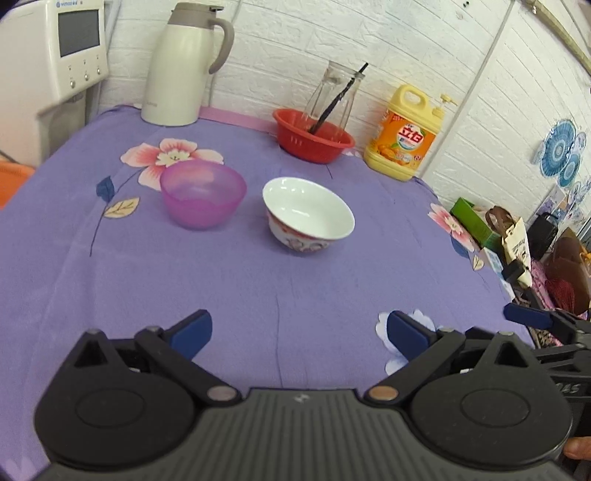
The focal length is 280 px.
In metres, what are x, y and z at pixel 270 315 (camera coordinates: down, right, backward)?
(0.063, -0.032, -0.249)

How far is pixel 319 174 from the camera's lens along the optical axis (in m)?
0.512

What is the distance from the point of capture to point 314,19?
0.462m

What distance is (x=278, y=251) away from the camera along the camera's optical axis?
0.314m

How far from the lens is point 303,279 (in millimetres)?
296

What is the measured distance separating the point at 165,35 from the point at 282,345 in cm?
54.2

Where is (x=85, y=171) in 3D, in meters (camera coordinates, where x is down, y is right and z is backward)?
(-0.104, -0.304, -0.281)

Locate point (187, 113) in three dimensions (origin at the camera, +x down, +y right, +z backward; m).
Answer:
(-0.265, -0.233, -0.468)

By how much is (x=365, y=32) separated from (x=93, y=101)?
686mm

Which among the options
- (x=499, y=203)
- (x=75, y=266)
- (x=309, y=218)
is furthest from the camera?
(x=499, y=203)

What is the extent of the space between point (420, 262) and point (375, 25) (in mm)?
551

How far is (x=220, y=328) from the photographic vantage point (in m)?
0.218

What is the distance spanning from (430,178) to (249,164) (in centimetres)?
63.8

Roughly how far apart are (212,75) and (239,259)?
490 millimetres

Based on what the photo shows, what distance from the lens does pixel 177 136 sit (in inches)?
17.13

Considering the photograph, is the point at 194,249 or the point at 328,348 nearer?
the point at 328,348

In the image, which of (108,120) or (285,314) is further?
(108,120)

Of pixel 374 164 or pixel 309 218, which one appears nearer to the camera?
pixel 309 218

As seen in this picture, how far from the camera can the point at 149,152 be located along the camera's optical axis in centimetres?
36.3

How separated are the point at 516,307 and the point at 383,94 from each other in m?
0.607

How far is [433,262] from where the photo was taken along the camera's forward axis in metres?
0.431

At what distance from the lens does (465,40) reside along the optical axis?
501 millimetres

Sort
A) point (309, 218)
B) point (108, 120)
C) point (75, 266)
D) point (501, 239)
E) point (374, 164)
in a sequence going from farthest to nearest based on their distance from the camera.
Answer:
1. point (501, 239)
2. point (374, 164)
3. point (108, 120)
4. point (309, 218)
5. point (75, 266)
